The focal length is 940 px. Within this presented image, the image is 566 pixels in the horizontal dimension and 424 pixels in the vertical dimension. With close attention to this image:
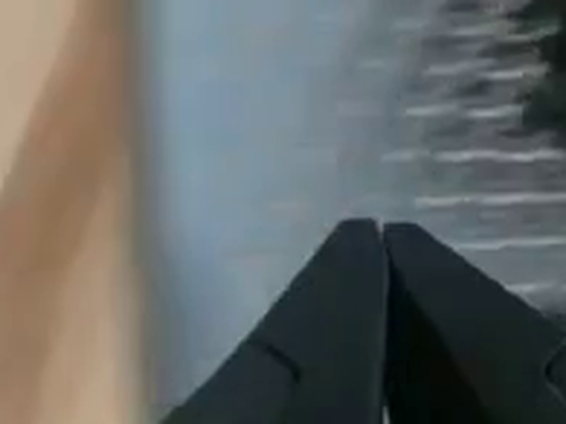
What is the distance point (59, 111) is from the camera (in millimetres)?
270

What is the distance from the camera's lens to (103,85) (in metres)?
0.28

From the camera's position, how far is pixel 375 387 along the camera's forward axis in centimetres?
7.0

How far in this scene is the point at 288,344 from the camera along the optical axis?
76 millimetres

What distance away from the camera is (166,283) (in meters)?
0.13

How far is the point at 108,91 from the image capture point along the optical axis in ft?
0.92

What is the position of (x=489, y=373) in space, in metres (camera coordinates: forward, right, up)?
(0.072, 0.015, -0.012)

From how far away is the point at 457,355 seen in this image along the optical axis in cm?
7.5

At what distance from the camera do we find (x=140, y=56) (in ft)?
0.45

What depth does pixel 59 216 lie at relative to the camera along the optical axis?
266 mm
